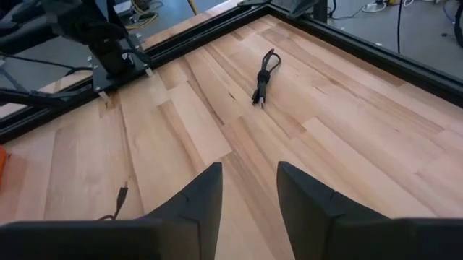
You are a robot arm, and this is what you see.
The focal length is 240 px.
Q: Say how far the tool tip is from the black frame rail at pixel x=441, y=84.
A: 318 mm
